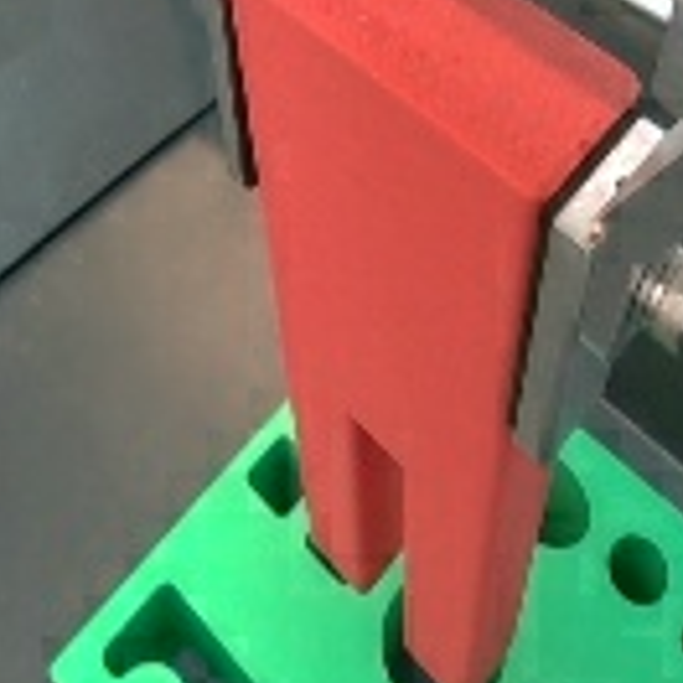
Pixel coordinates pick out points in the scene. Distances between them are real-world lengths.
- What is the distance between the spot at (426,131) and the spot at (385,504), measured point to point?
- 11.9 centimetres.
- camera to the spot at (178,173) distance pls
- 56.9 centimetres.
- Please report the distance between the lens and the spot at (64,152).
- 55.0 centimetres.
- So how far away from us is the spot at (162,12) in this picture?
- 59.4 centimetres.
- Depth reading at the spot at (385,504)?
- 21.9 centimetres.
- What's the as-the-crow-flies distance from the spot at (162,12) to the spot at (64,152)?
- 10.9 centimetres.
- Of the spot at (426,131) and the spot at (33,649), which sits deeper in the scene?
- The spot at (33,649).
